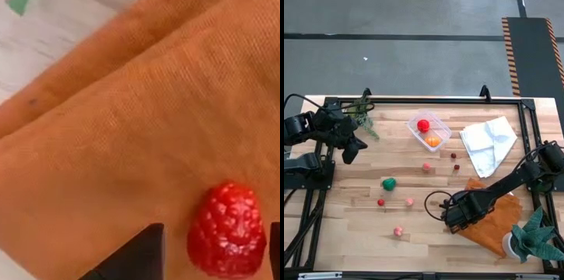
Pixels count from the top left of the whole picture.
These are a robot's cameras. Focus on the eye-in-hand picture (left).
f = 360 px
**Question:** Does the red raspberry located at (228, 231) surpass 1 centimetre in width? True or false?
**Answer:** True

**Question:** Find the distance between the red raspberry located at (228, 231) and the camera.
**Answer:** It's 3.8 inches away.

